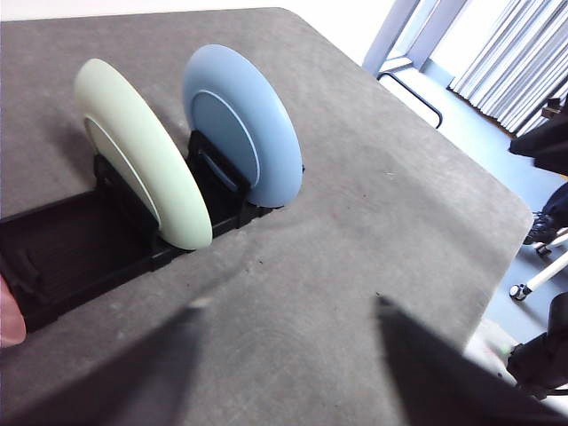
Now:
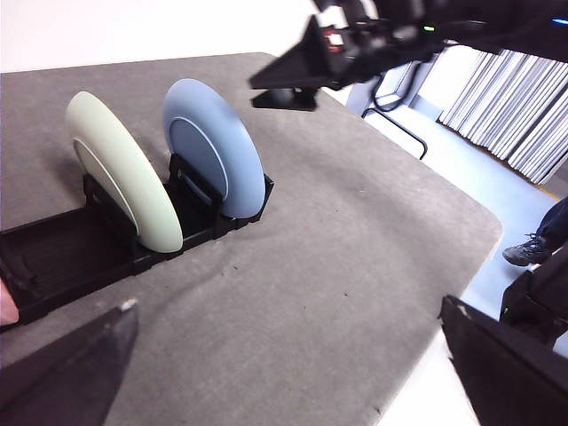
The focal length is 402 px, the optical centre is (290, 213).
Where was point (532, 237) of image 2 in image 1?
[538, 215]
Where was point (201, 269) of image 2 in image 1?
[225, 263]
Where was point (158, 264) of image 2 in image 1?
[178, 258]
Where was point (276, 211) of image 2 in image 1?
[302, 196]
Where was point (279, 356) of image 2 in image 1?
[311, 366]
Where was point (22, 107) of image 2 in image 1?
[19, 66]
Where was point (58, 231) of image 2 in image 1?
[65, 218]
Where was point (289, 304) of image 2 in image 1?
[319, 305]
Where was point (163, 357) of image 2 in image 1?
hidden
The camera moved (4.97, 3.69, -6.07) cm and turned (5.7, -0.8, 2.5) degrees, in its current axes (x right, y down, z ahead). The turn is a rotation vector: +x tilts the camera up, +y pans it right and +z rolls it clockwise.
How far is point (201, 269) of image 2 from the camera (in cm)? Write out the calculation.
In image 1: (225, 263)
Lens distortion: small
Without the rotation = (225, 263) rotated by (-5.7, 0.8, -2.5) degrees = (233, 307)
Disparity in y = 307 - 269 = 38 px
Pixels from centre = 307 - 213 = 94 px
Depth = (focal length · move down - pixels from centre · move ahead) / disparity = (402 · 3.69 - 94 · (-6.07)) / 38 = (1483.38 - (-570.58)) / 38 = 2053.96 / 38 = 54.1 cm
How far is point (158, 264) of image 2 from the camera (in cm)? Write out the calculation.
In image 1: (178, 258)
Lens distortion: small
Without the rotation = (178, 258) rotated by (-5.7, 0.8, -2.5) degrees = (185, 304)
Disparity in y = 304 - 264 = 40 px
Pixels from centre = 304 - 213 = 91 px
Depth = (focal length · move down - pixels from centre · move ahead) / disparity = (402 · 3.69 - 91 · (-6.07)) / 40 = (1483.38 - (-552.37)) / 40 = 2035.75 / 40 = 50.9 cm
